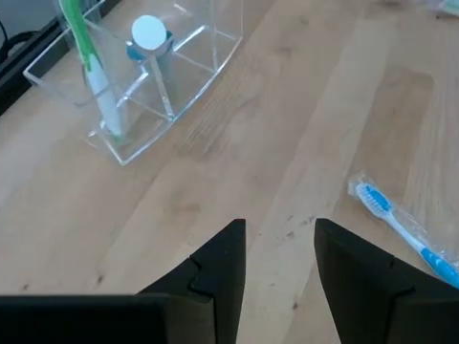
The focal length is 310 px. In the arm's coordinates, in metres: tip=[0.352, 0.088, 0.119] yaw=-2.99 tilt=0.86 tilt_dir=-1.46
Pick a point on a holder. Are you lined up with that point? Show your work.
Holder: pixel (148, 91)
Spot straight below the gripper: (257, 287)
Gap right in the picture ~ -0.101 m
Gap up in the picture ~ 0.175 m
Picture right, in the arm's axes = (cos(yaw), sin(yaw)) = (cos(-2.99), sin(-2.99)) = (-0.989, -0.151)
Picture up, in the arm's axes = (-sin(yaw), cos(yaw)) = (0.151, -0.989)
Move = gap right * picture right + gap up * picture up = -0.101 * (-0.989, -0.151) + 0.175 * (0.151, -0.989) = (0.126, -0.158) m
Target = tip + move = (0.352, 0.088) + (0.126, -0.158) = (0.478, -0.070) m
Length of the move = sqrt(0.126**2 + (-0.158)**2) = 0.202 m
Lined up (within 0.02 m)? 0.202 >= 0.02, so no
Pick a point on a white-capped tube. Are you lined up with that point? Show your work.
White-capped tube: pixel (149, 38)
Spot straight below the gripper: (257, 287)
Gap right in the picture ~ -0.077 m
Gap up in the picture ~ 0.148 m
Picture right, in the arm's axes = (cos(yaw), sin(yaw)) = (cos(-2.99), sin(-2.99)) = (-0.989, -0.151)
Picture up, in the arm's axes = (-sin(yaw), cos(yaw)) = (0.151, -0.989)
Move = gap right * picture right + gap up * picture up = -0.077 * (-0.989, -0.151) + 0.148 * (0.151, -0.989) = (0.099, -0.135) m
Target = tip + move = (0.352, 0.088) + (0.099, -0.135) = (0.451, -0.047) m
Length of the move = sqrt(0.099**2 + (-0.135)**2) = 0.167 m
Lined up (within 0.02 m)? 0.167 >= 0.02, so no
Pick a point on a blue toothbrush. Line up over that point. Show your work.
Blue toothbrush: pixel (416, 243)
Spot straight below the gripper: (257, 287)
Gap right in the picture ~ 0.118 m
Gap up in the picture ~ 0.031 m
Picture right, in the arm's axes = (cos(yaw), sin(yaw)) = (cos(-2.99), sin(-2.99)) = (-0.989, -0.151)
Picture up, in the arm's axes = (-sin(yaw), cos(yaw)) = (0.151, -0.989)
Move = gap right * picture right + gap up * picture up = 0.118 * (-0.989, -0.151) + 0.031 * (0.151, -0.989) = (-0.112, -0.048) m
Target = tip + move = (0.352, 0.088) + (-0.112, -0.048) = (0.240, 0.040) m
Length of the move = sqrt((-0.112)**2 + (-0.048)**2) = 0.122 m
Lined up already (within 0.02 m)? 0.122 >= 0.02, so no
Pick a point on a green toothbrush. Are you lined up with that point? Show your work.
Green toothbrush: pixel (93, 66)
Spot straight below the gripper: (257, 287)
Gap right in the picture ~ -0.120 m
Gap up in the picture ~ 0.139 m
Picture right, in the arm's axes = (cos(yaw), sin(yaw)) = (cos(-2.99), sin(-2.99)) = (-0.989, -0.151)
Picture up, in the arm's axes = (-sin(yaw), cos(yaw)) = (0.151, -0.989)
Move = gap right * picture right + gap up * picture up = -0.120 * (-0.989, -0.151) + 0.139 * (0.151, -0.989) = (0.140, -0.119) m
Target = tip + move = (0.352, 0.088) + (0.140, -0.119) = (0.492, -0.031) m
Length of the move = sqrt(0.140**2 + (-0.119)**2) = 0.184 m
Lined up (within 0.02 m)? 0.184 >= 0.02, so no
